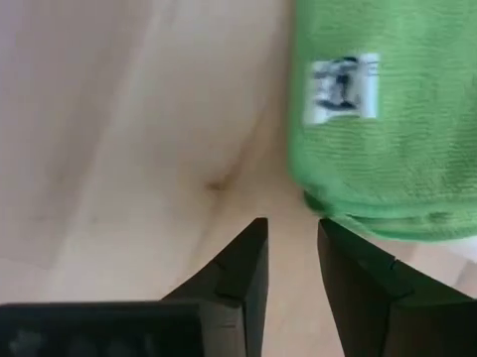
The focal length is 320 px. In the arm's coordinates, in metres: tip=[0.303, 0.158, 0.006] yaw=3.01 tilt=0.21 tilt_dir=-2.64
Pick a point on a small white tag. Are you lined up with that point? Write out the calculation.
Small white tag: pixel (342, 95)
Where the gripper would land: (291, 217)
Offset right in the image ≈ 0.014 m
Offset up in the image ≈ 0.045 m
Image right, in the arm's axes = (cos(yaw), sin(yaw)) = (cos(3.01), sin(3.01)) = (-0.991, 0.131)
Image up, in the arm's axes = (-sin(yaw), cos(yaw)) = (-0.131, -0.991)
Move = offset right * image right + offset up * image up = 0.014 * (-0.991, 0.131) + 0.045 * (-0.131, -0.991) = (-0.020, -0.043) m
Goal = tip + move = (0.303, 0.158) + (-0.020, -0.043) = (0.283, 0.115) m
Distance to move = sqrt((-0.020)^2 + (-0.043)^2) = 0.047 m
Lined up (within 0.02 m)? 0.047 >= 0.02, so no
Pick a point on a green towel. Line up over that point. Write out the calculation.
Green towel: pixel (467, 158)
Where the gripper would land: (291, 217)
Offset right in the image ≈ 0.061 m
Offset up in the image ≈ 0.024 m
Image right, in the arm's axes = (cos(yaw), sin(yaw)) = (cos(3.01), sin(3.01)) = (-0.991, 0.131)
Image up, in the arm's axes = (-sin(yaw), cos(yaw)) = (-0.131, -0.991)
Move = offset right * image right + offset up * image up = 0.061 * (-0.991, 0.131) + 0.024 * (-0.131, -0.991) = (-0.064, -0.016) m
Goal = tip + move = (0.303, 0.158) + (-0.064, -0.016) = (0.239, 0.142) m
Distance to move = sqrt((-0.064)^2 + (-0.016)^2) = 0.066 m
Lined up before moving (within 0.02 m)? 0.066 >= 0.02, so no
